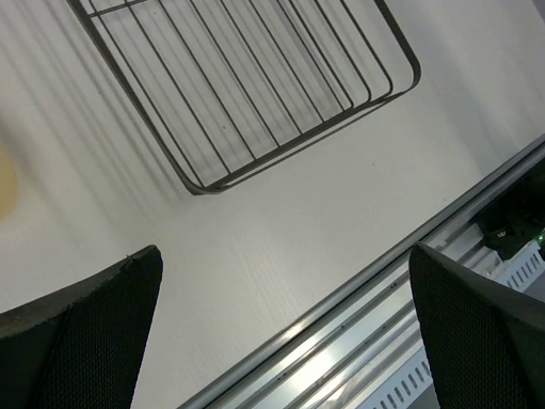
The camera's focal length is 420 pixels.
<question>From where the camera stands, is the point at [37, 312] or the point at [409, 205] closer?
Options: the point at [409, 205] | the point at [37, 312]</question>
<answer>the point at [37, 312]</answer>
<question>Nearer to camera: the point at [92, 341], or the point at [105, 220]?
Options: the point at [92, 341] | the point at [105, 220]</question>
<answer>the point at [92, 341]</answer>
<question>Please tell me the depth of the point at [44, 20] as seen from the camera.
Options: 25.0 cm | 10.1 cm | 39.2 cm | 15.9 cm</question>
<answer>39.2 cm</answer>
<question>Can you measure the point at [92, 341] to the point at [409, 205]?
Options: 44.4 cm | 26.8 cm | 9.8 cm | 16.2 cm</question>
<answer>44.4 cm</answer>
<question>The point at [335, 71] is how far from the camera?
Options: 48.7 cm | 88.0 cm</question>
<answer>48.7 cm</answer>
<question>Estimate depth: the point at [59, 403].
Options: 8.5 cm | 5.6 cm</question>
<answer>8.5 cm</answer>
<question>Can you estimate how far the point at [37, 312] is from the point at [44, 20]?
Options: 56.4 cm | 39.5 cm | 115.2 cm | 80.6 cm</question>
<answer>39.5 cm</answer>
